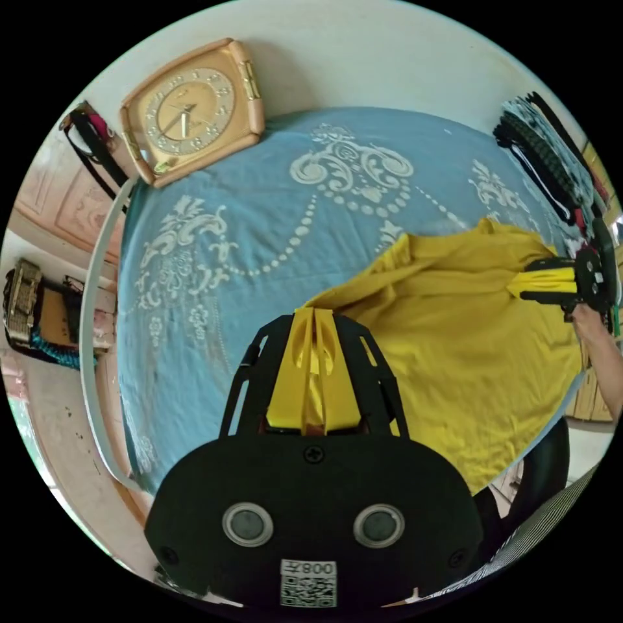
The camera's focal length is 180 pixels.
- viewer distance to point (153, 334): 28.2 centimetres.
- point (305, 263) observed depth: 26.9 centimetres.
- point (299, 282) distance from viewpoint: 26.4 centimetres.
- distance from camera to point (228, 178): 32.5 centimetres.
